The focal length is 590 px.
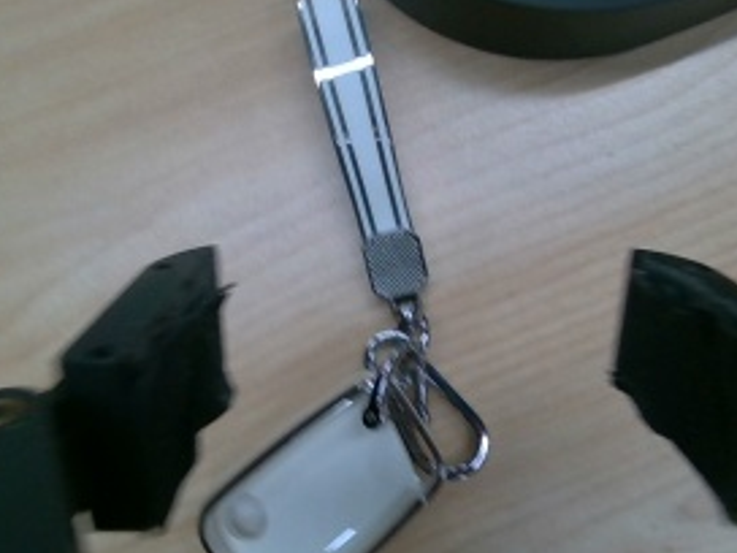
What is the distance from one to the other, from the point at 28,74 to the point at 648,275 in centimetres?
18.7

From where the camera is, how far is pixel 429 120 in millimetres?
174

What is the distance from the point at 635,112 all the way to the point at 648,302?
0.102m

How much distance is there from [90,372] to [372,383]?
95 mm

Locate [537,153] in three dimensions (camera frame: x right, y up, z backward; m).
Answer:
(0.049, 0.036, -0.172)

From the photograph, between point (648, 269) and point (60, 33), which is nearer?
point (648, 269)

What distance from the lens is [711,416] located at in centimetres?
8.0

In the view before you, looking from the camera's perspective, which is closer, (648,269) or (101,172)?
(648,269)

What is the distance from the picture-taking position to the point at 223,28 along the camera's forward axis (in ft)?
0.592

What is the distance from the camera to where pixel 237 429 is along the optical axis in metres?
0.171

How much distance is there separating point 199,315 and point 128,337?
1.4 cm

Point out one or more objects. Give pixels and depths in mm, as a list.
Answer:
- metal clip (426, 399): 164 mm
- striped grey strap (353, 126): 156 mm
- white fob (312, 519): 156 mm

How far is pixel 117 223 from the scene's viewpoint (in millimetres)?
178

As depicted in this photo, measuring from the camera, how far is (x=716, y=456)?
79 millimetres

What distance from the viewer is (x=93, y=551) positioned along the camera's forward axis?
0.559 ft

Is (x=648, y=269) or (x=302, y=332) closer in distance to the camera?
(x=648, y=269)

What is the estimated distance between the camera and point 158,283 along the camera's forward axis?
0.087 m

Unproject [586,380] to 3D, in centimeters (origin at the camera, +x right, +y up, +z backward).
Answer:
(6.1, -2.9, -16.6)
